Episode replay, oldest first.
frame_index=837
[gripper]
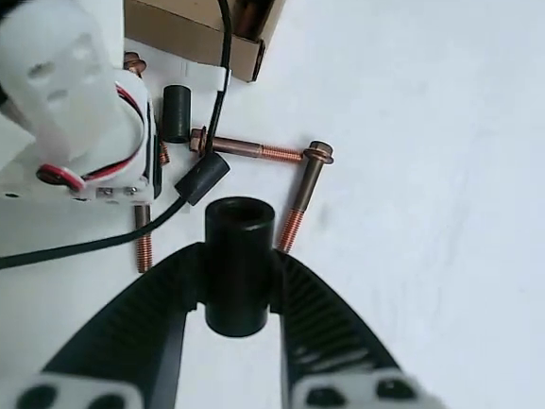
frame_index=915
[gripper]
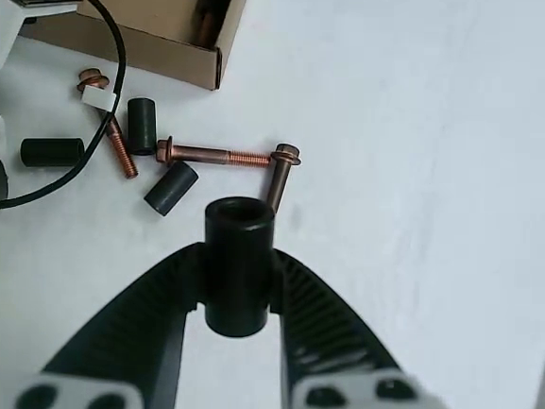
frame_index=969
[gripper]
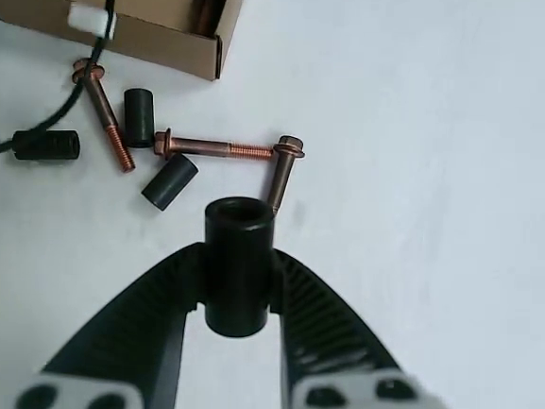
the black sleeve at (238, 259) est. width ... 20 mm.
